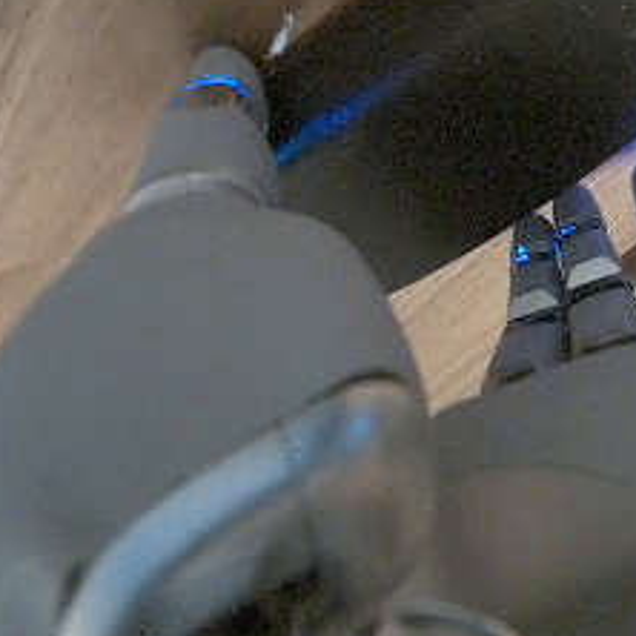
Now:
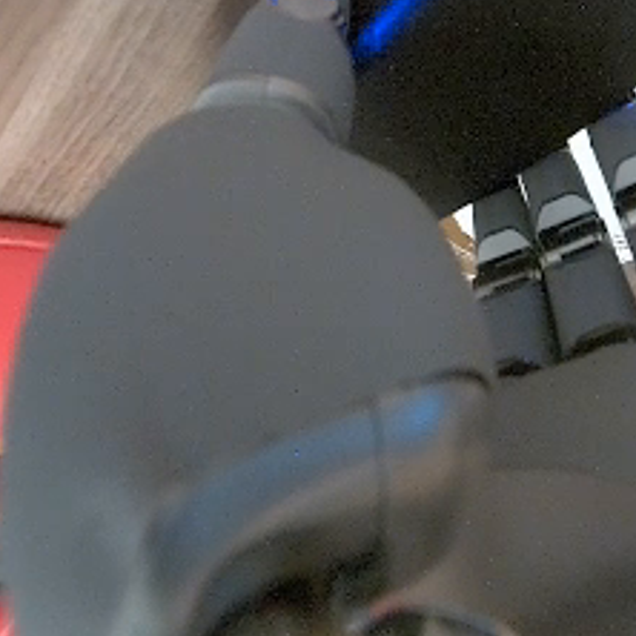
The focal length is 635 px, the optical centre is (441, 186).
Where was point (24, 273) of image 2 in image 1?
hidden
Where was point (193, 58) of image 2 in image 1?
hidden
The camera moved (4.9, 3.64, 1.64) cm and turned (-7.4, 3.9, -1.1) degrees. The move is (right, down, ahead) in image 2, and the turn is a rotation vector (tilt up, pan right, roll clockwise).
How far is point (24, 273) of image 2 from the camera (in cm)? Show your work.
Match in image 1: hidden, so can't triangulate
Depth ≈ 24.6 cm
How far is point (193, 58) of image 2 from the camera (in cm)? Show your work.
Match in image 1: hidden, so can't triangulate
Depth ≈ 21.4 cm
